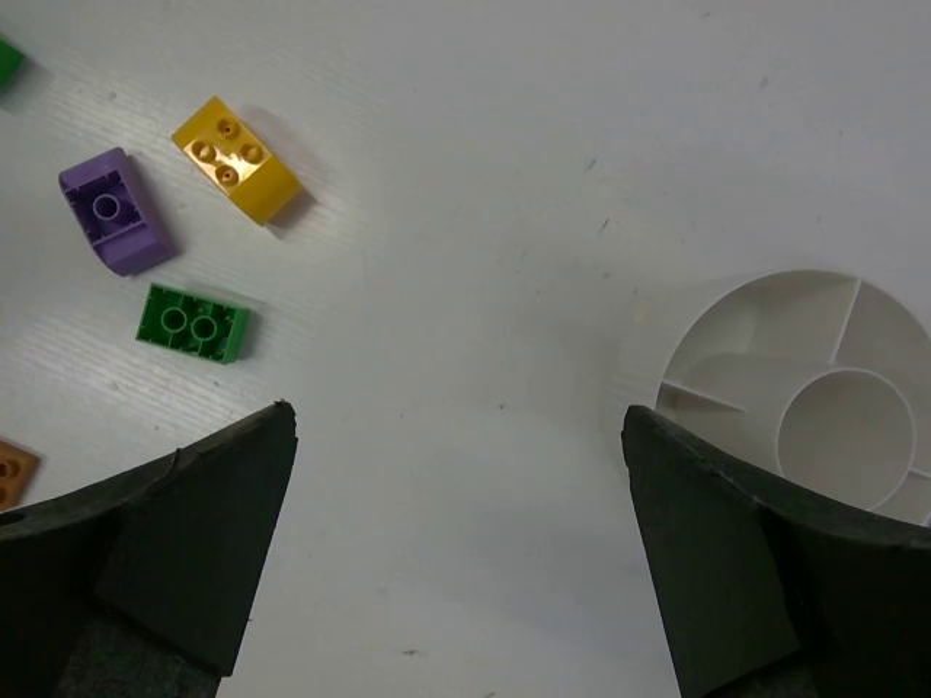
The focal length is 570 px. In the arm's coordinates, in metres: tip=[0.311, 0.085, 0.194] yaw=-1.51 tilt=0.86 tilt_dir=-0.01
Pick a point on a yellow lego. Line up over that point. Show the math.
Yellow lego: pixel (214, 138)
Going straight down, the gripper lands at: (445, 370)
Offset right in the image ≈ -0.115 m
Offset up in the image ≈ 0.118 m
Image right, in the arm's axes = (cos(yaw), sin(yaw)) = (cos(-1.51), sin(-1.51)) = (0.061, -0.998)
Image up, in the arm's axes = (-sin(yaw), cos(yaw)) = (0.998, 0.061)
Move = offset right × image right + offset up × image up = -0.115 × (0.061, -0.998) + 0.118 × (0.998, 0.061) = (0.111, 0.122) m
Goal = tip + move = (0.311, 0.085) + (0.111, 0.122) = (0.422, 0.207) m
Length of the move = √(0.111² + 0.122²) = 0.165 m
Lined up already (within 0.02 m)? 0.165 ≥ 0.02, so no
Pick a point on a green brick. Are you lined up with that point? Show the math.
Green brick: pixel (189, 323)
Going straight down, the gripper lands at: (445, 370)
Offset right in the image ≈ -0.136 m
Offset up in the image ≈ 0.027 m
Image right, in the arm's axes = (cos(yaw), sin(yaw)) = (cos(-1.51), sin(-1.51)) = (0.061, -0.998)
Image up, in the arm's axes = (-sin(yaw), cos(yaw)) = (0.998, 0.061)
Move = offset right × image right + offset up × image up = -0.136 × (0.061, -0.998) + 0.027 × (0.998, 0.061) = (0.019, 0.137) m
Goal = tip + move = (0.311, 0.085) + (0.019, 0.137) = (0.330, 0.222) m
Length of the move = √(0.019² + 0.137²) = 0.138 m
Lined up (within 0.02 m)? 0.138 ≥ 0.02, so no
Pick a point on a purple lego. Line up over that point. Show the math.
Purple lego: pixel (105, 192)
Going straight down, the gripper lands at: (445, 370)
Offset right in the image ≈ -0.179 m
Offset up in the image ≈ 0.096 m
Image right, in the arm's axes = (cos(yaw), sin(yaw)) = (cos(-1.51), sin(-1.51)) = (0.061, -0.998)
Image up, in the arm's axes = (-sin(yaw), cos(yaw)) = (0.998, 0.061)
Move = offset right × image right + offset up × image up = -0.179 × (0.061, -0.998) + 0.096 × (0.998, 0.061) = (0.085, 0.184) m
Goal = tip + move = (0.311, 0.085) + (0.085, 0.184) = (0.396, 0.269) m
Length of the move = √(0.085² + 0.184²) = 0.203 m
Lined up already (within 0.02 m)? 0.203 ≥ 0.02, so no
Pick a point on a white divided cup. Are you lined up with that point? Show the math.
White divided cup: pixel (829, 428)
Going straight down, the gripper lands at: (445, 370)
Offset right in the image ≈ 0.185 m
Offset up in the image ≈ -0.024 m
Image right, in the arm's axes = (cos(yaw), sin(yaw)) = (cos(-1.51), sin(-1.51)) = (0.061, -0.998)
Image up, in the arm's axes = (-sin(yaw), cos(yaw)) = (0.998, 0.061)
Move = offset right × image right + offset up × image up = 0.185 × (0.061, -0.998) + (-0.024) × (0.998, 0.061) = (-0.013, -0.186) m
Goal = tip + move = (0.311, 0.085) + (-0.013, -0.186) = (0.298, -0.101) m
Length of the move = √((-0.013)² + (-0.186)²) = 0.186 m
Lined up (within 0.02 m)? 0.186 ≥ 0.02, so no
